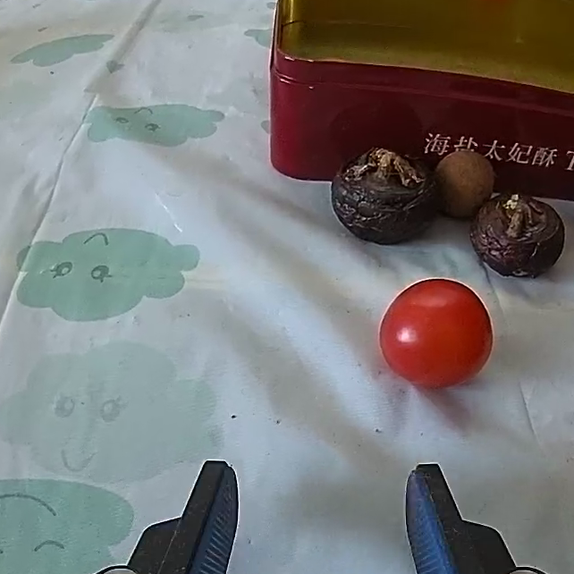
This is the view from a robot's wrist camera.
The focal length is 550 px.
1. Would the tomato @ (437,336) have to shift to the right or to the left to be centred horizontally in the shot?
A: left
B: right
A
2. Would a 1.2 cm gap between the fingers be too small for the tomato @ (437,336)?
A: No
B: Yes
B
